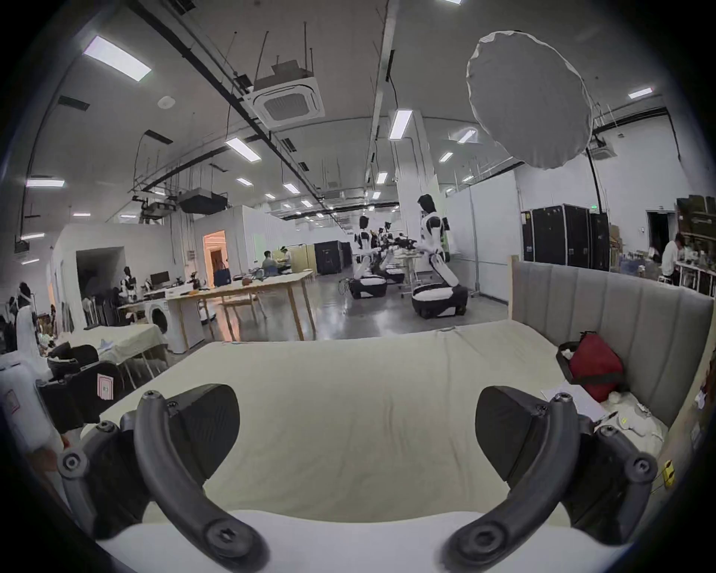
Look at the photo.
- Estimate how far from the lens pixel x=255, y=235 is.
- About 697.1 centimetres.
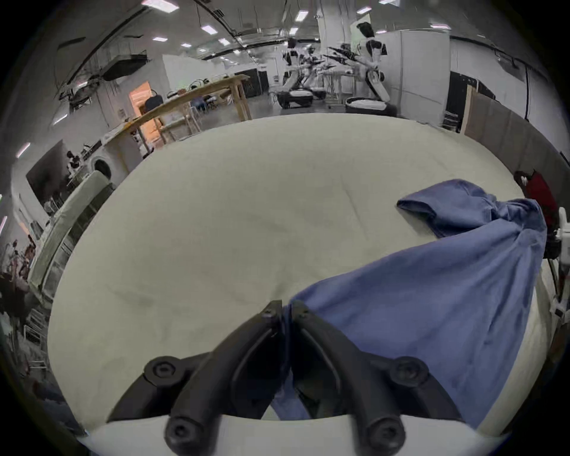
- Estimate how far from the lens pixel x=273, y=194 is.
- About 27.3 centimetres.
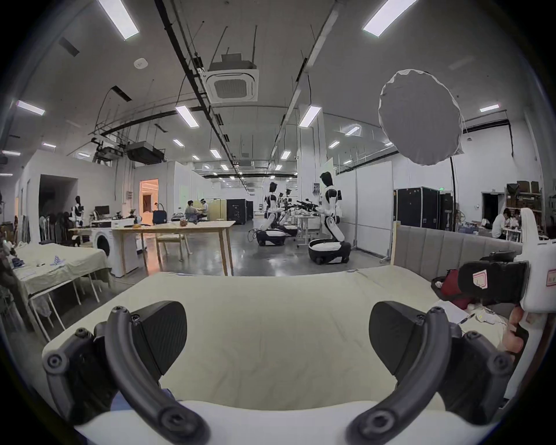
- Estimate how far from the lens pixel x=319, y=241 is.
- About 279.2 centimetres.
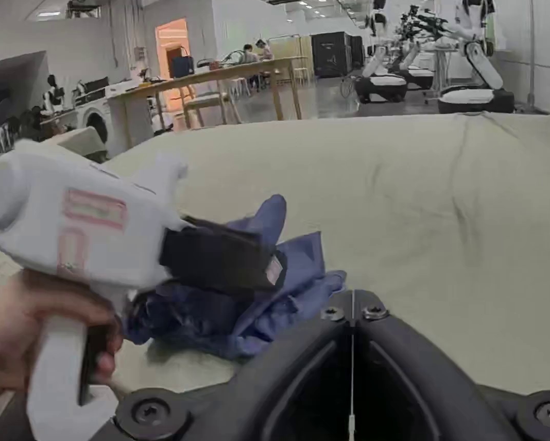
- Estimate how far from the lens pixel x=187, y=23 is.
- About 619.5 centimetres.
